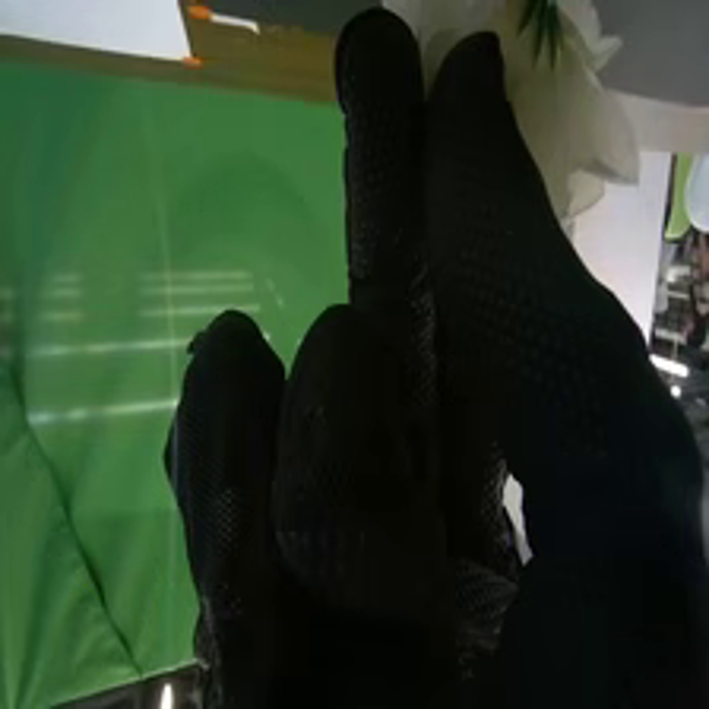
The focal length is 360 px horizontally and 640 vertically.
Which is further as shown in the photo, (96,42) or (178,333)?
(178,333)

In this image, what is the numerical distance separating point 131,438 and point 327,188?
0.734 m

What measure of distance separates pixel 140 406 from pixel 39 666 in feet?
1.641

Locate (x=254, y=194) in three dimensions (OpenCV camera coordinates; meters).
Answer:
(-0.317, -0.272, 1.096)

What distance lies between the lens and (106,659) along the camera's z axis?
1.067 m

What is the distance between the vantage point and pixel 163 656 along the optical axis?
1.125 m

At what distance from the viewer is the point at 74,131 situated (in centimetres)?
91.7

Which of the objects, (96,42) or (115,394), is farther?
(115,394)

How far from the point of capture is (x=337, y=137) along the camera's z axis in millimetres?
1205

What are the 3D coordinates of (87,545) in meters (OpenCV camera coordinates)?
(-0.774, 0.312, 1.012)

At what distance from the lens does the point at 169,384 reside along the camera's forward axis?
1043 mm

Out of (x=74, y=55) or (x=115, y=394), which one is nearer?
(x=74, y=55)

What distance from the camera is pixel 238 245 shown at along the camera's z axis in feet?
3.579

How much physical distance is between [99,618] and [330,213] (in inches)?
39.26

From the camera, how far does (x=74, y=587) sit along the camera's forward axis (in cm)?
102.3

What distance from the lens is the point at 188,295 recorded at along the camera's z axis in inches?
40.91

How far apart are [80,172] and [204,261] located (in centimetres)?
31.9

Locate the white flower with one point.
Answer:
[574,125]
